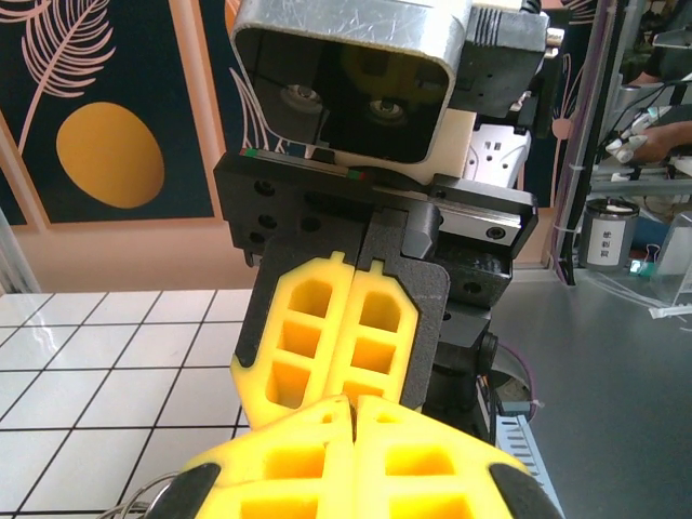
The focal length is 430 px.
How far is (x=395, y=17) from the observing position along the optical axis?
0.073m

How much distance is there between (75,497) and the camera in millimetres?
436

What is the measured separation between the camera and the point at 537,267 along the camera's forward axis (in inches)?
30.24

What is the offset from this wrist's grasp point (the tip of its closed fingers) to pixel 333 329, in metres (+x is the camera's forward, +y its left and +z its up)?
(0.018, 0.004, 0.017)

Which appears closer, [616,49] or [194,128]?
[616,49]

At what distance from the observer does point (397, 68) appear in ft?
0.270

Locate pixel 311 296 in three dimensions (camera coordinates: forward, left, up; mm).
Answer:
(121, 9, -10)

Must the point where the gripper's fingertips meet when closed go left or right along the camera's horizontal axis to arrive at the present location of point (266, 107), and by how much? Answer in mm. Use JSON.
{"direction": "left", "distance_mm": 21}

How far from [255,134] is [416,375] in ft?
2.129

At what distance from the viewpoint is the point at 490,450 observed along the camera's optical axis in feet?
0.224

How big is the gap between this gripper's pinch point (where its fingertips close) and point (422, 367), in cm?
2.6

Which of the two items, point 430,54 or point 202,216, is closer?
point 430,54

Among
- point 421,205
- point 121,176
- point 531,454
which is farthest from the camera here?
point 121,176

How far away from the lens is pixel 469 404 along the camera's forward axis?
491 mm

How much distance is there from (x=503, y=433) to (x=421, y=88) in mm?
487

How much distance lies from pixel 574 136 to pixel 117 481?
0.767 m

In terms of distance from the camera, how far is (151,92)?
661mm

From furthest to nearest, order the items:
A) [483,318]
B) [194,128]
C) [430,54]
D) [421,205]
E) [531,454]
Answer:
[194,128] > [531,454] > [483,318] > [421,205] > [430,54]

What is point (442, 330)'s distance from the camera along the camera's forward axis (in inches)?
6.62

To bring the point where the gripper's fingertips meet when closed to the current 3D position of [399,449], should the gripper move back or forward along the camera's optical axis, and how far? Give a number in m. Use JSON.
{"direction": "back", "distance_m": 0.022}

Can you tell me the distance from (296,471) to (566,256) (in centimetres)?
78.0

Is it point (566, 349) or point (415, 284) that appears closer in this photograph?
point (415, 284)

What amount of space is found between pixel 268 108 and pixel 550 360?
0.580 m

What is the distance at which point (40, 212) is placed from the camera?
0.769 m

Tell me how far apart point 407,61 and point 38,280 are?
97.9 centimetres

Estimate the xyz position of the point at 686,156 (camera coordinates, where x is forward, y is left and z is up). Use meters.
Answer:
(1.141, -0.922, 0.285)

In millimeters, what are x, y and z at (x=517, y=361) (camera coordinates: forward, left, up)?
(575, -234, -135)
